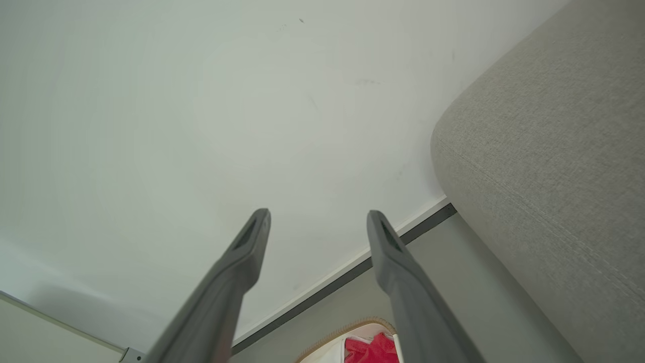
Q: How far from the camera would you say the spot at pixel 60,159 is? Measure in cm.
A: about 56.4cm
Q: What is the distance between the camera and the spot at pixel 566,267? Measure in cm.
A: about 18.7cm
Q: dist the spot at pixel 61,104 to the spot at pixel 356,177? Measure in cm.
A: about 67.7cm
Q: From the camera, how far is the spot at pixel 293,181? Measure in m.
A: about 0.611m
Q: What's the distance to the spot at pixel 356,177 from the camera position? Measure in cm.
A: about 61.1cm
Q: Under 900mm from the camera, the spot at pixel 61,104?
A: yes
